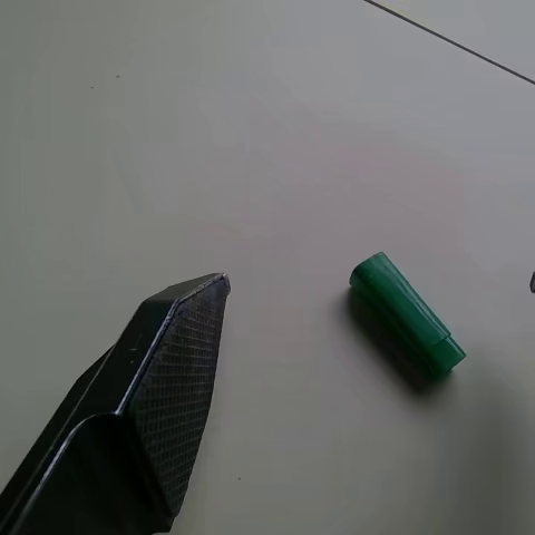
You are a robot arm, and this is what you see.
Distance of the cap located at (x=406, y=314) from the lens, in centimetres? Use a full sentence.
From the lens, the cap located at (x=406, y=314) is about 10.3cm away.
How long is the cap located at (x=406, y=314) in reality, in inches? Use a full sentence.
The object referred to as the cap located at (x=406, y=314) is roughly 1.3in long.
